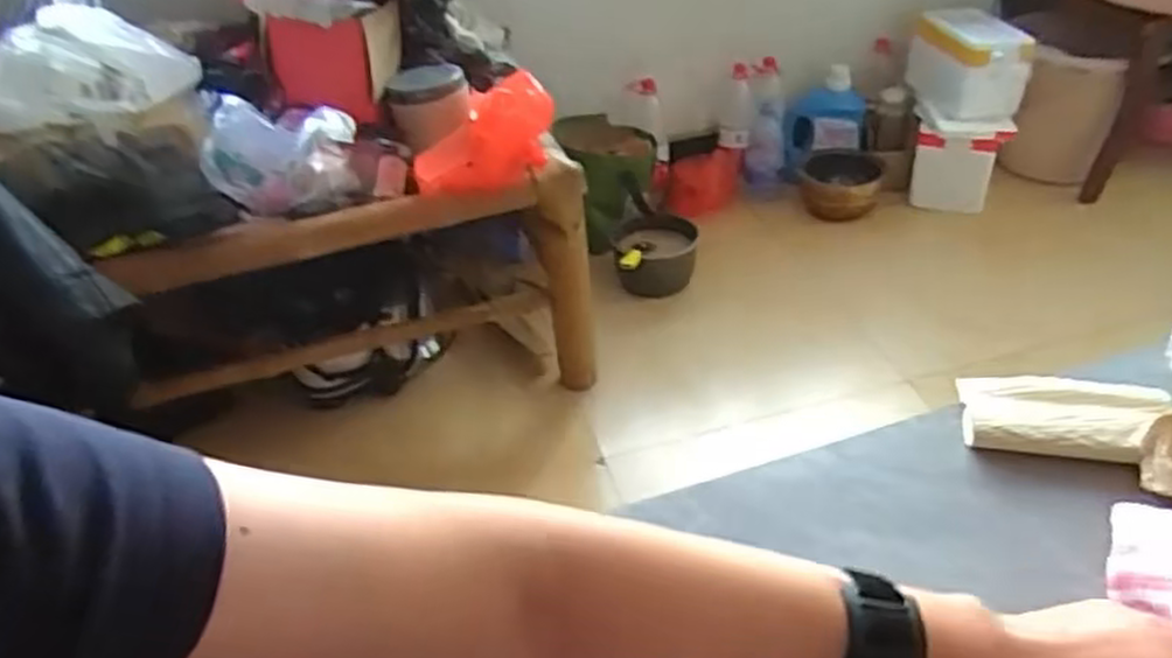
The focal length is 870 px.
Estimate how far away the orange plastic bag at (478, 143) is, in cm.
131.7
